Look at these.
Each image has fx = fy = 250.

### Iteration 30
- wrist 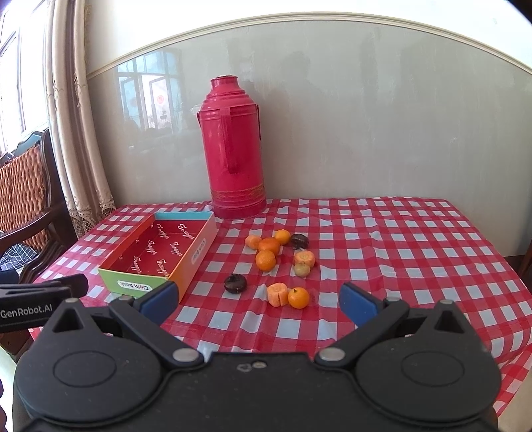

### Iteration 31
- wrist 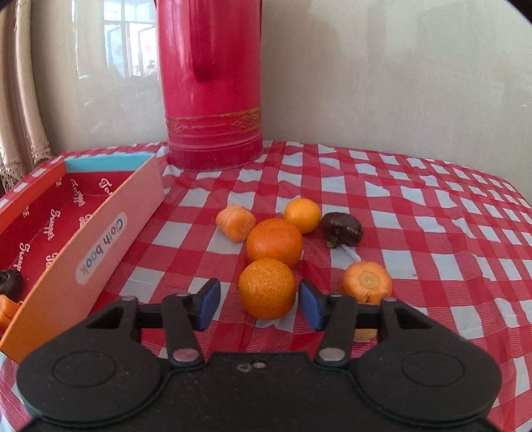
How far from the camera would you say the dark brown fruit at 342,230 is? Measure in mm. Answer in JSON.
{"estimate_mm": 195}
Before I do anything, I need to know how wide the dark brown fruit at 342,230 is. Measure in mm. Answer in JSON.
{"estimate_mm": 33}
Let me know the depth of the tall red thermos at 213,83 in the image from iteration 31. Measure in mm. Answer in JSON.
{"estimate_mm": 261}
